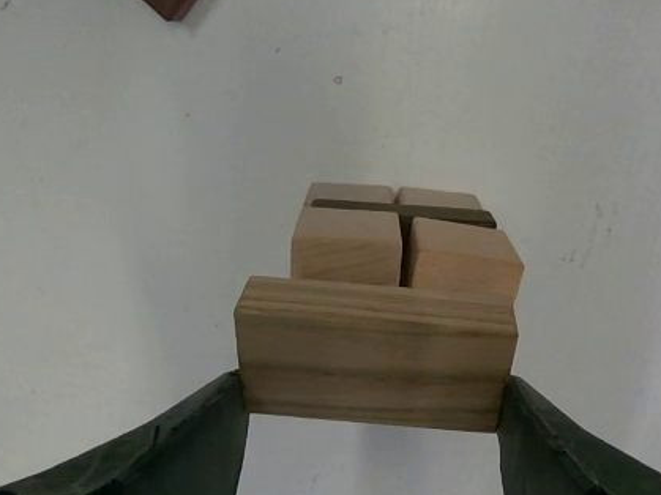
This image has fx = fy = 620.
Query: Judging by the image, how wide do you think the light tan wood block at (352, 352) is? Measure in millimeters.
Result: 32 millimeters
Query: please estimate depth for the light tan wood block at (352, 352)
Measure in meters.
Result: 0.137 meters
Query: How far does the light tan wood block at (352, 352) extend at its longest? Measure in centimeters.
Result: 6.0 centimeters
